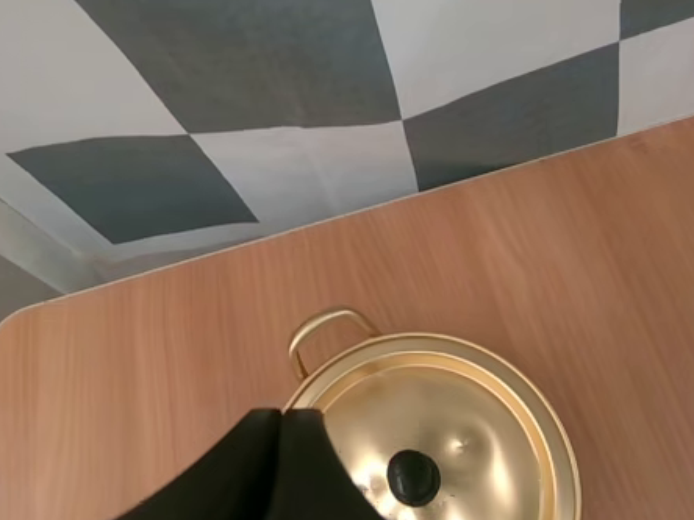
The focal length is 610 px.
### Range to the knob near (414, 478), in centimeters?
Roughly 29.9 cm.

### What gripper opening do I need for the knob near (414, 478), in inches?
Roughly 1.1 in.

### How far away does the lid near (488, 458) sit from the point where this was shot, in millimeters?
Roughly 325 mm.

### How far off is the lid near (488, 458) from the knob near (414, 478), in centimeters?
Roughly 4.9 cm.

